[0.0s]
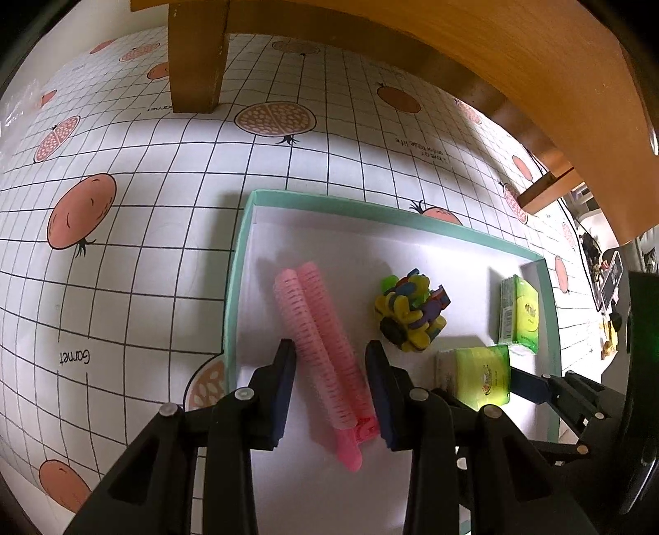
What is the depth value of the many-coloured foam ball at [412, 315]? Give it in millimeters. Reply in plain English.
The camera is 120 mm from the many-coloured foam ball at [412, 315].
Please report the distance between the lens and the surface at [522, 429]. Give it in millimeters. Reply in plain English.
I'd estimate 164 mm.
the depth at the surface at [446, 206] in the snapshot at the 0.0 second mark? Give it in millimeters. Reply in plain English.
Its depth is about 210 mm.
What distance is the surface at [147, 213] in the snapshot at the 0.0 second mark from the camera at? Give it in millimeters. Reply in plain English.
Close to 129 mm.
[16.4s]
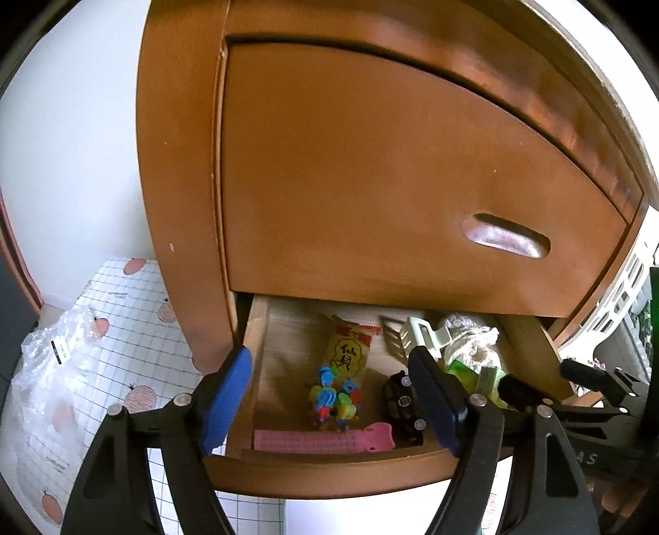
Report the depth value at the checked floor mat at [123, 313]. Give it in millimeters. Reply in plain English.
Approximately 419 mm.
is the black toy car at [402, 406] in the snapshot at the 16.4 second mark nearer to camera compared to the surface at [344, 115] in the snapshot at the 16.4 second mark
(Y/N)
N.
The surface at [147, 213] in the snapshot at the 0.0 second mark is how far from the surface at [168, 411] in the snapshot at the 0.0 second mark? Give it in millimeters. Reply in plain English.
Straight line: 126 mm.
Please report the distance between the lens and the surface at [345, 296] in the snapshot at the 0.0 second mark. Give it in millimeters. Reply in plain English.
The depth is 150 mm.
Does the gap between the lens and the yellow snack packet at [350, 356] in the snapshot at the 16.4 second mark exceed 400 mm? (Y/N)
N.
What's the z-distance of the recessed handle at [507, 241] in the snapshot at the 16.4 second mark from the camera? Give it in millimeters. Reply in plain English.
Around 143 mm.
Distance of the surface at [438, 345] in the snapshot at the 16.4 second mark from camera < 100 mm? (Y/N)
N.
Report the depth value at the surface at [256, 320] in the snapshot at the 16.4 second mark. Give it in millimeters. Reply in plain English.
The depth is 197 mm.
